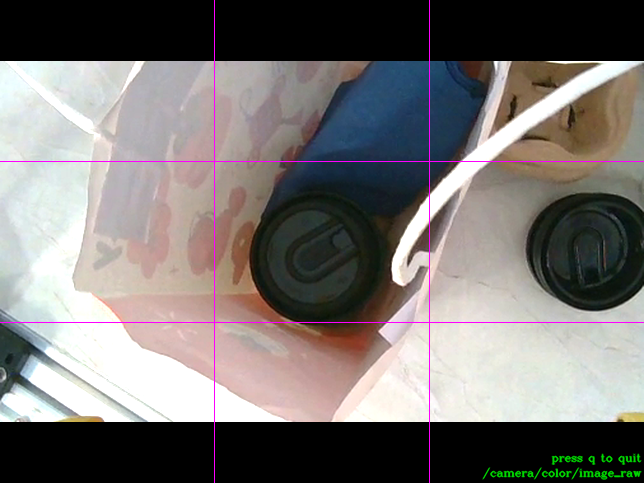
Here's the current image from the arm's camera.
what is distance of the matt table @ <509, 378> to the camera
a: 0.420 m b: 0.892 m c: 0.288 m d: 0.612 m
a
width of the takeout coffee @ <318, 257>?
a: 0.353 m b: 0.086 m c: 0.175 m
b
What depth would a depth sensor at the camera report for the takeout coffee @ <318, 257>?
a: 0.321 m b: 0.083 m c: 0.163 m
a
